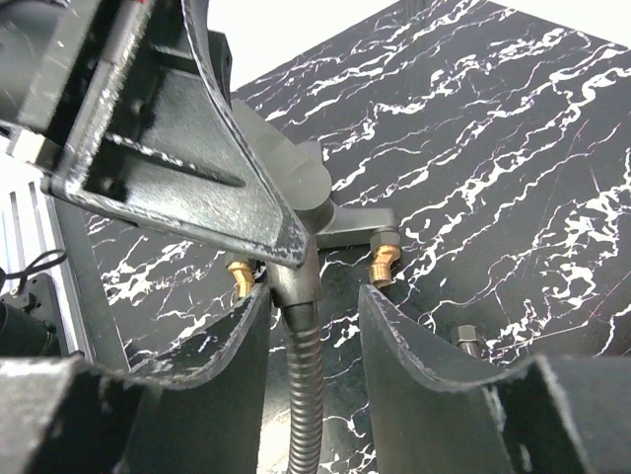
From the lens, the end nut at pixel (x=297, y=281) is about 14.4 centimetres away.
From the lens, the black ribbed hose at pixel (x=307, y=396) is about 14.9 centimetres away.
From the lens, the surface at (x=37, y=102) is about 12.3 centimetres away.
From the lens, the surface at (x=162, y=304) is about 40.7 centimetres away.
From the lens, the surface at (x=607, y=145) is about 40.8 centimetres away.
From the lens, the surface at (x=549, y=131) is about 43.6 centimetres away.
